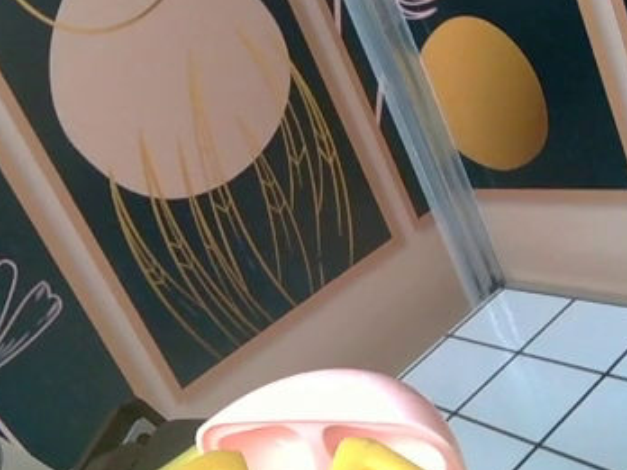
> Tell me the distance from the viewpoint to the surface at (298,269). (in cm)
79.7 centimeters
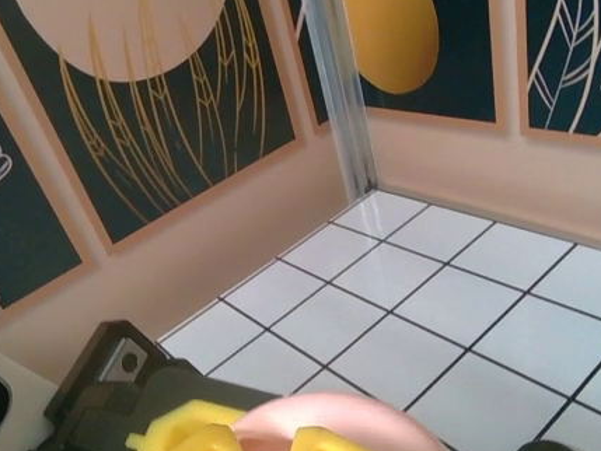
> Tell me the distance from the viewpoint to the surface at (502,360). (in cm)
52.1 centimeters
